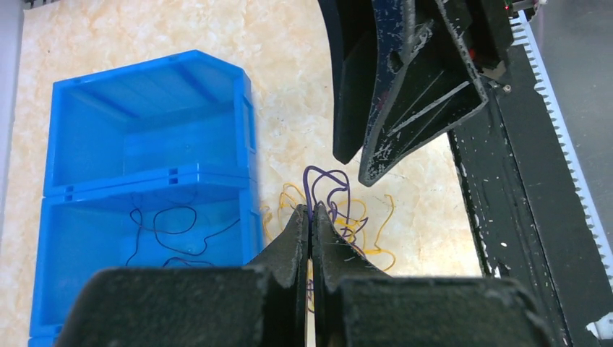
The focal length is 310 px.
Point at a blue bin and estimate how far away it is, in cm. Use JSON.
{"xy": [152, 118], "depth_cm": 49.1}
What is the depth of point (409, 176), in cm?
40.4
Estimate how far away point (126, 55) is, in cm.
53.3
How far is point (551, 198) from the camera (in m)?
0.362
